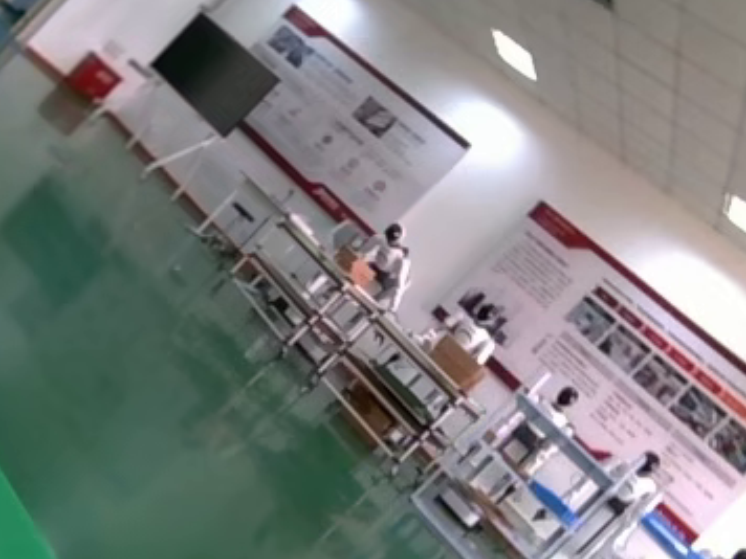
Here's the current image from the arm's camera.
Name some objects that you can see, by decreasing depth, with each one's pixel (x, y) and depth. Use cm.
red box: [93, 78], 773.8 cm
white wall poster: [353, 139], 734.3 cm
black display screen: [208, 68], 734.2 cm
brown cardboard box: [359, 271], 642.3 cm
brown cardboard box: [363, 411], 638.2 cm
brown cardboard box: [453, 361], 637.5 cm

